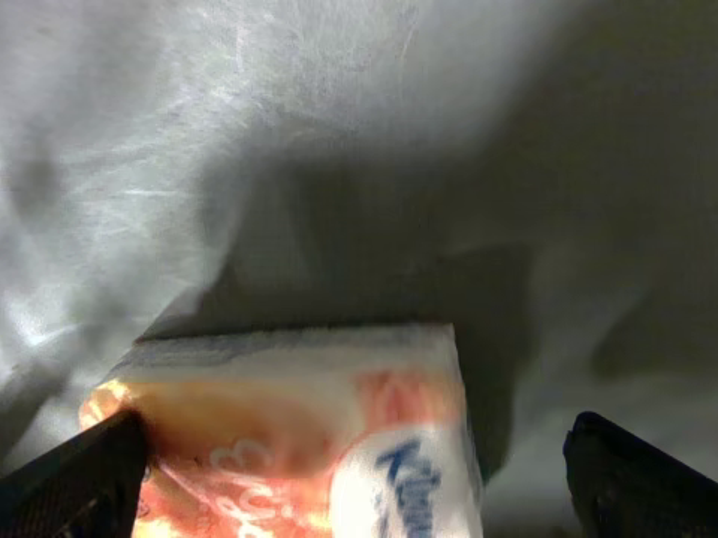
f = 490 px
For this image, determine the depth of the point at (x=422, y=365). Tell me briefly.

0.08 m from the camera.

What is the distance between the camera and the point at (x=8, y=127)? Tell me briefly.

0.09 m from the camera.

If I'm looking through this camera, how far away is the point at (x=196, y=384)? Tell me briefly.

Maybe 0.09 m.

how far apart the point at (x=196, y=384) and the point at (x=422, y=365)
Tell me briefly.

0.04 m or so.

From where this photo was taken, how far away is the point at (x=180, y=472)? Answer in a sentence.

That's 0.09 m.

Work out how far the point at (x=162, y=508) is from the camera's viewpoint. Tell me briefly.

About 0.10 m.

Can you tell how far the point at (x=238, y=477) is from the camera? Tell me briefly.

About 0.09 m from the camera.

